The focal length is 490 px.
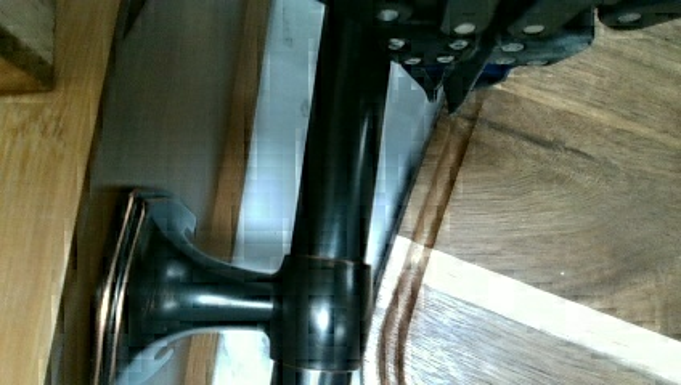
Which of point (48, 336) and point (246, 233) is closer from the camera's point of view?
point (48, 336)

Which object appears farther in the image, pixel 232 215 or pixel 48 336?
pixel 232 215

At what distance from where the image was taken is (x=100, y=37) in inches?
3.90

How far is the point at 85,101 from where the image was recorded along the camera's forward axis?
9.7 cm

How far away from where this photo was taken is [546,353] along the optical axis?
19.4 cm

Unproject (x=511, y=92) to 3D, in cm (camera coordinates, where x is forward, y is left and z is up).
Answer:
(21.0, -6.9, 4.0)

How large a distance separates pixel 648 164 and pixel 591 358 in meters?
0.082

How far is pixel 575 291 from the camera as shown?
7.79 inches

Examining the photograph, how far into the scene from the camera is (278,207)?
0.688 feet

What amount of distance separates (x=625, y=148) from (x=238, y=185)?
0.532ft

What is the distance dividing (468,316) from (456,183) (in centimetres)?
5.3

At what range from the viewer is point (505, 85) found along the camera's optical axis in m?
0.210

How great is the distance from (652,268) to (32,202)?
8.35 inches

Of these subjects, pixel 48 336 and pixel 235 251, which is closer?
pixel 48 336

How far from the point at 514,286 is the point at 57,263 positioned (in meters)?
0.162

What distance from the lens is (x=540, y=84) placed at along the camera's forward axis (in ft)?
0.690

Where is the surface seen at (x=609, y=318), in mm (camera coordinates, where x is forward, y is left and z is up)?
(196, -103, -52)

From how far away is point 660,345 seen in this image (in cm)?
19.5

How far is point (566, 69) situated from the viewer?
211 millimetres

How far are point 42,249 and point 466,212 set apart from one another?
0.499 feet

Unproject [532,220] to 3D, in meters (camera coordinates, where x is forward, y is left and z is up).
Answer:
(0.202, -0.075, -0.014)
